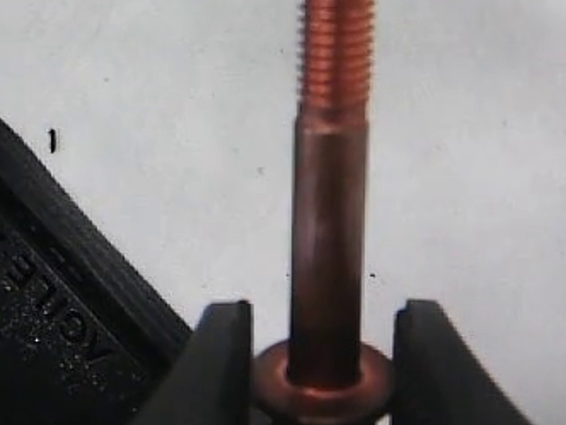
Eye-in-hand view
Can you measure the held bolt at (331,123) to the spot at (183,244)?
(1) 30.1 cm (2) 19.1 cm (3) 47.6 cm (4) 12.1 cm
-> (2)
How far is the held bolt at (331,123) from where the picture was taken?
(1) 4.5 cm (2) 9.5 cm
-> (2)
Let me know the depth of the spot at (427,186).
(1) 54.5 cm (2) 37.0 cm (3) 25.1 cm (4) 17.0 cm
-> (3)
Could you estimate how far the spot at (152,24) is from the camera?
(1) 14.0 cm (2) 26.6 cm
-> (2)
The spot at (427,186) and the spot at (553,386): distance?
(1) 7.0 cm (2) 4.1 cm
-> (1)
